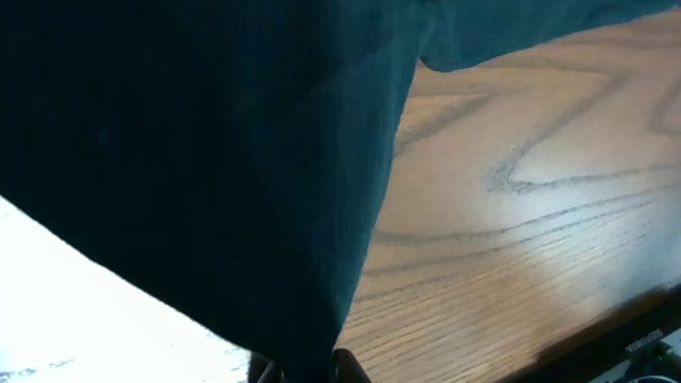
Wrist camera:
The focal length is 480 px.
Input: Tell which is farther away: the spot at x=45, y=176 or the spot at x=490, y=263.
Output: the spot at x=490, y=263
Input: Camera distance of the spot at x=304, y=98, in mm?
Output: 178 millimetres
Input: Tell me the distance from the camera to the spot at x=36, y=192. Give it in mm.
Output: 141 millimetres
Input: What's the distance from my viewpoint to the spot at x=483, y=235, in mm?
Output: 267 millimetres
